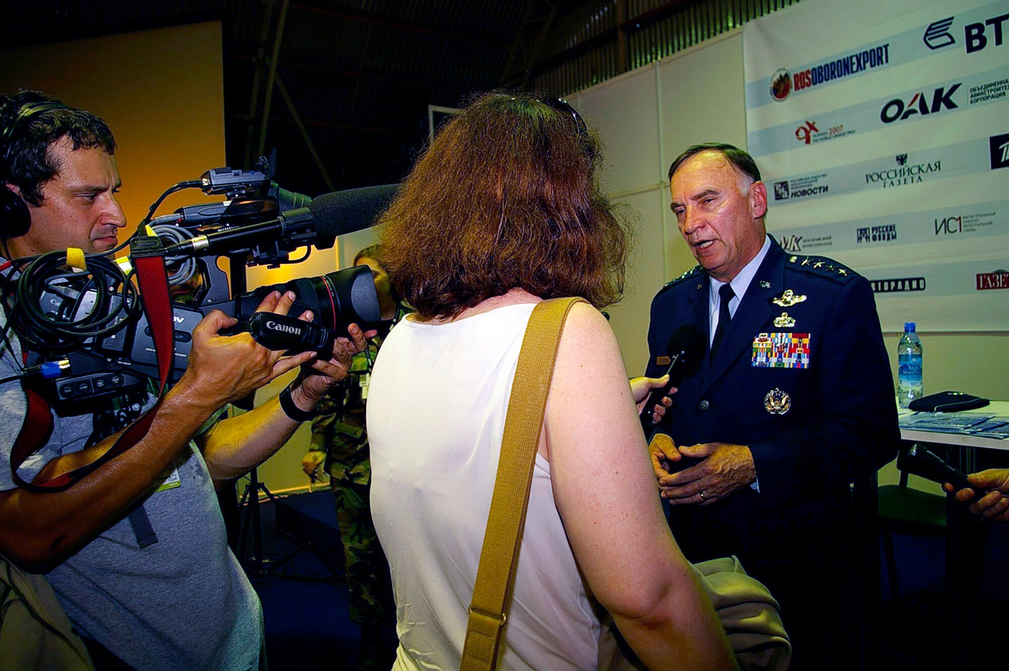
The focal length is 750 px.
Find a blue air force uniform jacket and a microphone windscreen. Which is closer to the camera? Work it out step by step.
Blue air force uniform jacket: at (780, 398), depth ≈ 134.9 cm
Microphone windscreen: at (350, 209), depth ≈ 97.1 cm
Depths: 97.1 < 134.9
Closer to the camera: microphone windscreen
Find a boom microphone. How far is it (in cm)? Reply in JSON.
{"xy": [298, 224], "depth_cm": 93.0}
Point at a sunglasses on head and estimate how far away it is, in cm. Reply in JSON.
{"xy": [574, 117], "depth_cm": 81.9}
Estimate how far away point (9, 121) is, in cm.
95.3
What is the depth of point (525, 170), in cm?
76.0
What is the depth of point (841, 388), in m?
1.295
